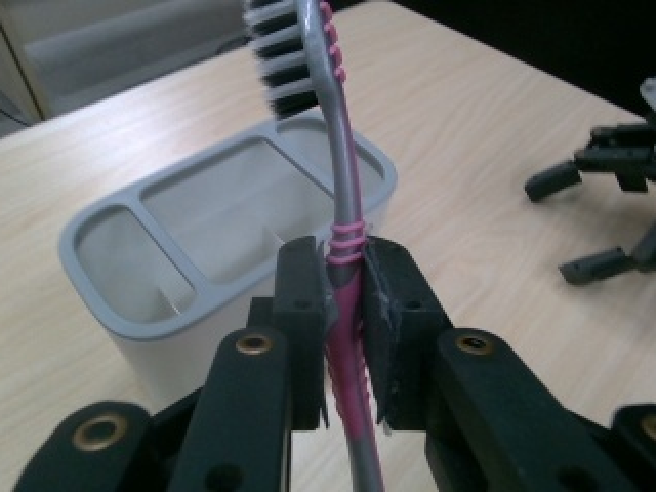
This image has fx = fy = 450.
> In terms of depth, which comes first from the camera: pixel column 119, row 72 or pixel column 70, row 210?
pixel column 70, row 210
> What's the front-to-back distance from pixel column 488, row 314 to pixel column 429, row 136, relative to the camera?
approx. 123 millimetres
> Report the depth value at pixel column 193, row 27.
approx. 1772 millimetres
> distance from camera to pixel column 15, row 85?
approx. 1261 millimetres
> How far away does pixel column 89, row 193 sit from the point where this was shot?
approx. 340 millimetres
